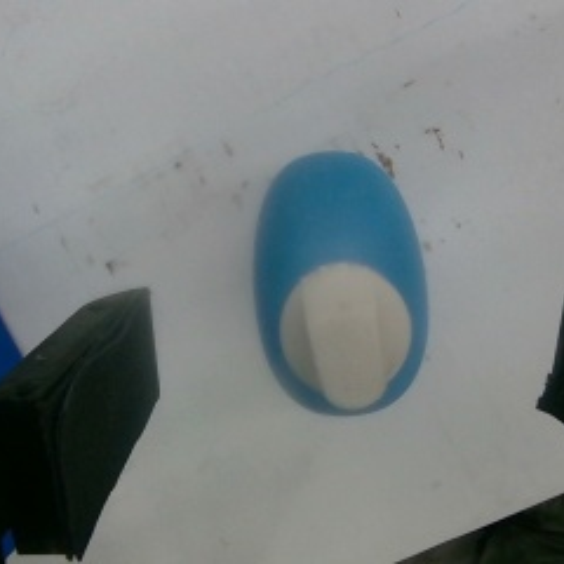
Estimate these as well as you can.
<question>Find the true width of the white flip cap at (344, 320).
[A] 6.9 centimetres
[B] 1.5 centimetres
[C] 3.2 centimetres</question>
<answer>[C] 3.2 centimetres</answer>
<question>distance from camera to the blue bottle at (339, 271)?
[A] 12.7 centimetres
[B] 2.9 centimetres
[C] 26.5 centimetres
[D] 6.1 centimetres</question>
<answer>[A] 12.7 centimetres</answer>
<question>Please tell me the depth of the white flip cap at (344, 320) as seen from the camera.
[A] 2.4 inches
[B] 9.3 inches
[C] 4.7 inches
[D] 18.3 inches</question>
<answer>[C] 4.7 inches</answer>
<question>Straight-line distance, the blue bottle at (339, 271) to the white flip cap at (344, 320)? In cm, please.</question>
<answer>1.4 centimetres</answer>
